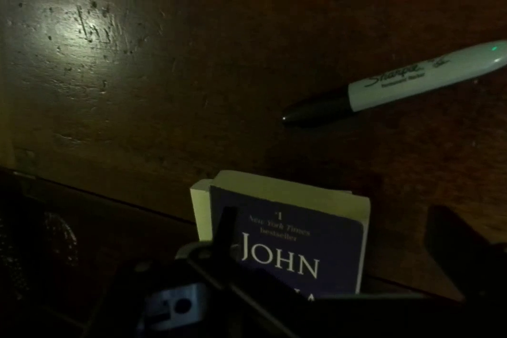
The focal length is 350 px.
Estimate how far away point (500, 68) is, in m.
0.19
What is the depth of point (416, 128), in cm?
22.1
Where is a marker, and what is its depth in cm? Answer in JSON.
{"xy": [478, 60], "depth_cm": 18.6}
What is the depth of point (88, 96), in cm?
35.3
